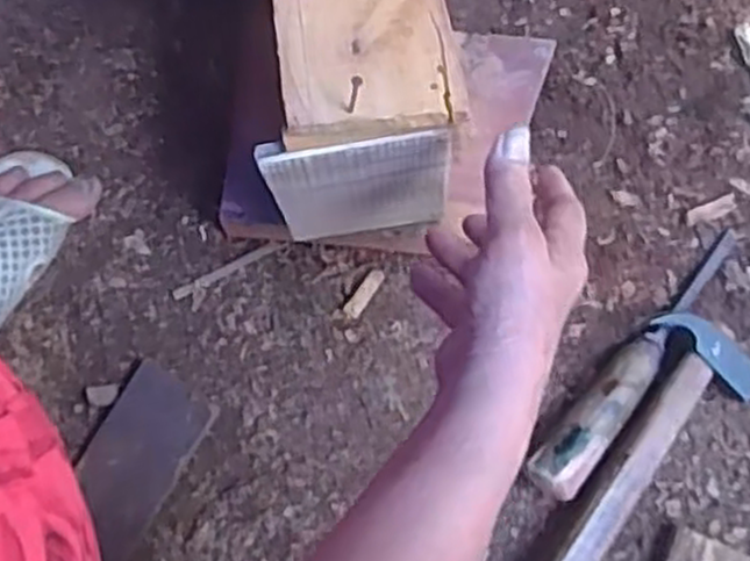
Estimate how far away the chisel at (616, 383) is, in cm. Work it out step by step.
Opposite edges: (731, 232), (541, 493)
True size ~ 21.1 cm
Size in the image = sqrt((731 - 541)**2 + (493 - 232)**2) = 323 px
Focal length ~ 910 px
Depth = focal length * true size / size in the image = 910 * 21.1 / 323 = 59.4 cm
